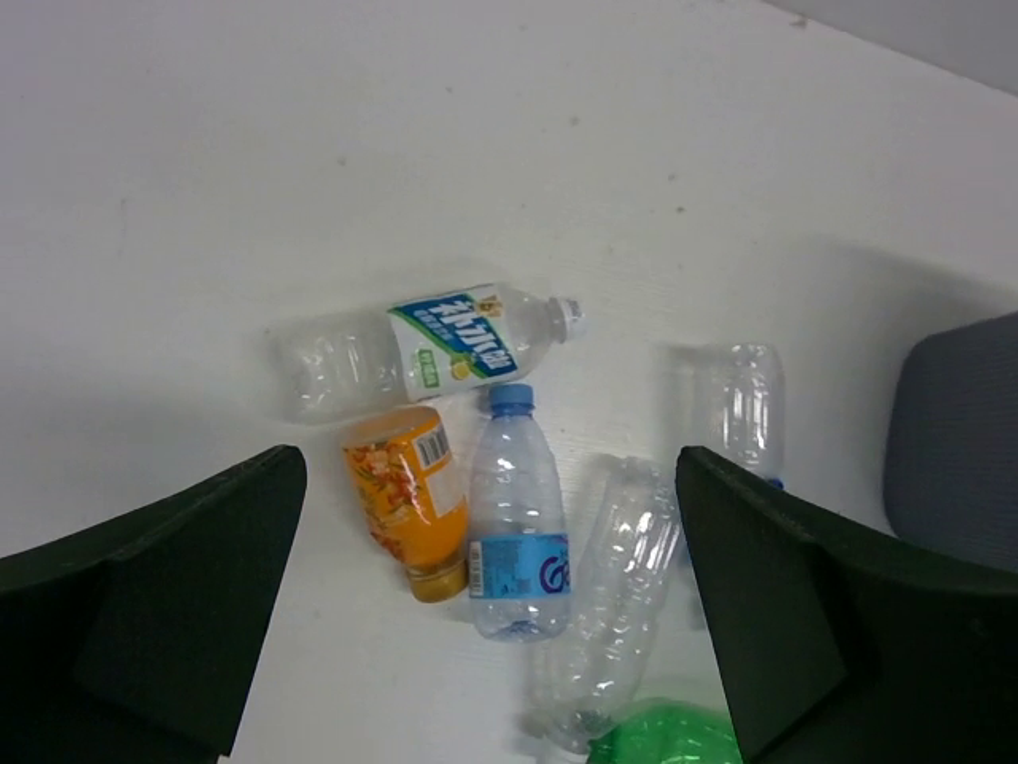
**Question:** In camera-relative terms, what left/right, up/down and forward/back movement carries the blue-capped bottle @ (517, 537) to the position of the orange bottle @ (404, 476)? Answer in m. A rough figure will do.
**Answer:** 0.06 meters left; 0.04 meters up; 0.02 meters back

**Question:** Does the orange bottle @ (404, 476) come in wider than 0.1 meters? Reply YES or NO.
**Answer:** NO

